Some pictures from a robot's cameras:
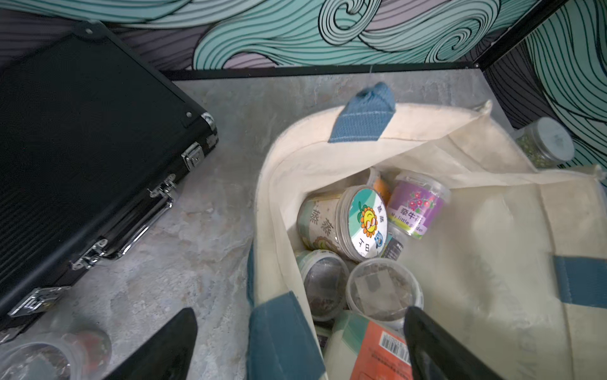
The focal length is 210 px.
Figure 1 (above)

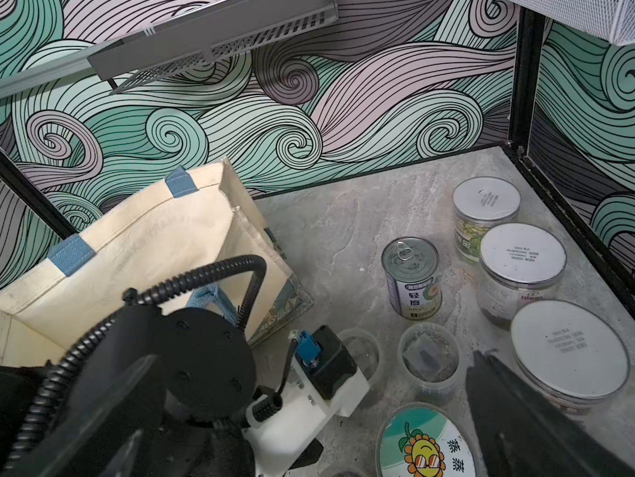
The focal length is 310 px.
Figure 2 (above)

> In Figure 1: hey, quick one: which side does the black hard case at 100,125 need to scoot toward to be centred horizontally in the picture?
right
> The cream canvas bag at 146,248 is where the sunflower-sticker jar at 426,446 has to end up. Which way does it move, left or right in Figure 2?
left
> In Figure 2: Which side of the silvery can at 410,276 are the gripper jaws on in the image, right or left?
left
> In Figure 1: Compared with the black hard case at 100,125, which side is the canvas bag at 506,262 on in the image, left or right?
right
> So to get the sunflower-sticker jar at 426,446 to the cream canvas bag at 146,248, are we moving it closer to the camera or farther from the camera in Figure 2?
farther
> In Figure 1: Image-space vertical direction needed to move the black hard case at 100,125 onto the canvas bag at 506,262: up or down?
down
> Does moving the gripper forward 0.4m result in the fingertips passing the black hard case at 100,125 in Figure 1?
Yes.
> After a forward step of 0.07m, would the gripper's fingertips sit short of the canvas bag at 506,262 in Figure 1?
Yes.
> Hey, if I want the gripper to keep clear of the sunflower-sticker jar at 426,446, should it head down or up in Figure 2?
up
